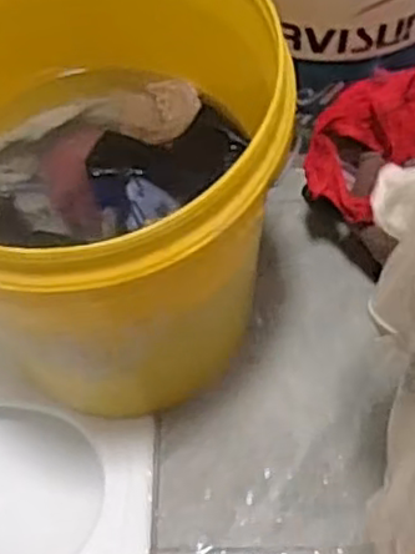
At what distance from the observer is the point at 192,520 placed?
0.752 m

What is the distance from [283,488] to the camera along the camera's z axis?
76.5cm

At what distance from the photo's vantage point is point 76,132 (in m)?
0.757

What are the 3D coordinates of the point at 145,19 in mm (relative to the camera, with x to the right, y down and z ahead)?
(-57, -233, 758)

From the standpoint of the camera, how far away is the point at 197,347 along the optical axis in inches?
29.86

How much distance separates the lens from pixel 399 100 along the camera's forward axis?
0.756 meters

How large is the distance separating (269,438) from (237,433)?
3.3 centimetres

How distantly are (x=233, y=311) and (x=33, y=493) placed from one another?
1.047ft

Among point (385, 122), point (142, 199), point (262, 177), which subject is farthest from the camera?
point (385, 122)

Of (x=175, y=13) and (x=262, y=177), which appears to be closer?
(x=262, y=177)

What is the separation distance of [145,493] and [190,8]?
45.6 centimetres

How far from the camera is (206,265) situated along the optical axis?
2.235 feet

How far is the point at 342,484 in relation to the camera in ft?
2.493

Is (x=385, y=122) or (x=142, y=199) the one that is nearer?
(x=142, y=199)

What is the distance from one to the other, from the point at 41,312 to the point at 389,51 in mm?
424

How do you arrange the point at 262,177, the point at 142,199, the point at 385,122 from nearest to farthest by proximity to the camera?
the point at 262,177
the point at 142,199
the point at 385,122

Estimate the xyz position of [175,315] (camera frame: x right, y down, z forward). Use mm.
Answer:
(-28, 34, 693)

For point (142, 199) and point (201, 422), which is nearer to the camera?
point (142, 199)

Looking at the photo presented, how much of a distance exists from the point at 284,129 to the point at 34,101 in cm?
30.9

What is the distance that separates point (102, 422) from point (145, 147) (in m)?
0.278

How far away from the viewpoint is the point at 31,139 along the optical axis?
76.0 centimetres

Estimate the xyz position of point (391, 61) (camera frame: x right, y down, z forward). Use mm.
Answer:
(183, -211, 826)

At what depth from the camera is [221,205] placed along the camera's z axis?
0.525 meters
